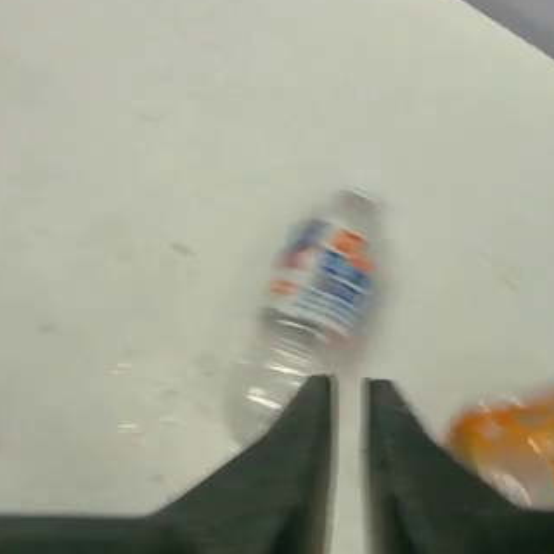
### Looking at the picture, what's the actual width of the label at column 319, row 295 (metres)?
0.07 m

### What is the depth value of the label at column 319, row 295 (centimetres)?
49 cm

